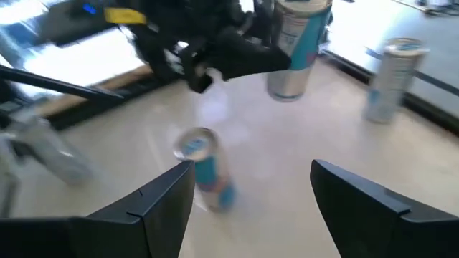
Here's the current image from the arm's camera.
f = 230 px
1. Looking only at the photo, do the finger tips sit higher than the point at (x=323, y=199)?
Yes.
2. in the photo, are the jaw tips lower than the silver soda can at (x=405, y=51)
Yes.
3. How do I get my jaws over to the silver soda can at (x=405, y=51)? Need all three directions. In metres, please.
To get to the silver soda can at (x=405, y=51): 0.233 metres right, 0.045 metres up and 0.250 metres forward.
